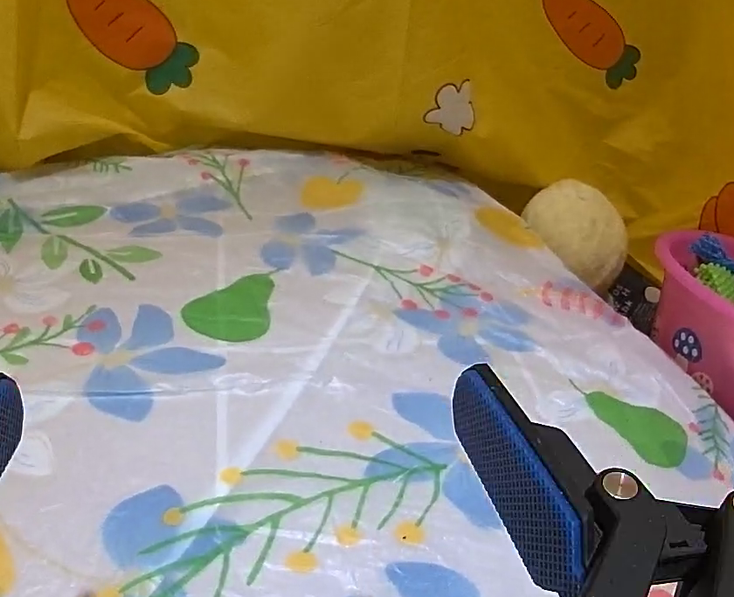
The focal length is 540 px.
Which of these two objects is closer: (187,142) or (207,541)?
(207,541)

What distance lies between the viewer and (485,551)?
0.232 metres

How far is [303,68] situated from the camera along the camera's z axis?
49.4 centimetres

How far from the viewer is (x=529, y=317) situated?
413mm

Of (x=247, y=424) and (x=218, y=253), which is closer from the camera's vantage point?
(x=247, y=424)

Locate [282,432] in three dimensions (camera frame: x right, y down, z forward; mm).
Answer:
(-42, 71, 274)

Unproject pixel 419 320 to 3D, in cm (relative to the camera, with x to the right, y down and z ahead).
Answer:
(3.9, 1.6, 38.8)

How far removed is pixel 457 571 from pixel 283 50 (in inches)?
18.39

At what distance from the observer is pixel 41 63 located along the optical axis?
0.409 meters

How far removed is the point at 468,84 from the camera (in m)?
0.523

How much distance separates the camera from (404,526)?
0.238 meters

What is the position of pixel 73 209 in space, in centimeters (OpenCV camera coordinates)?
(-25.9, -7.7, 41.8)

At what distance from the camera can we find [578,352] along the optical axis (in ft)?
1.263

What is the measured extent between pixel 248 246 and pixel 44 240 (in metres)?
0.173

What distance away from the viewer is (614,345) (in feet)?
1.306

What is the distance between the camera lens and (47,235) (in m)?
0.382

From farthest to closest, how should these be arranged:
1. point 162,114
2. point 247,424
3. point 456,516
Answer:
1. point 162,114
2. point 247,424
3. point 456,516

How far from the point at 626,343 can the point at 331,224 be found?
0.934ft

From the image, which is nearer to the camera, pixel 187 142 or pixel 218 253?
pixel 218 253

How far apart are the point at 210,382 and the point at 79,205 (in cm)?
24.9

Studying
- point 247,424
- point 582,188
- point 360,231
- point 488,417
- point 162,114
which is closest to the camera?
point 488,417

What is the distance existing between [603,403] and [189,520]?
0.271 metres

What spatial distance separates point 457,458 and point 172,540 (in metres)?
0.153
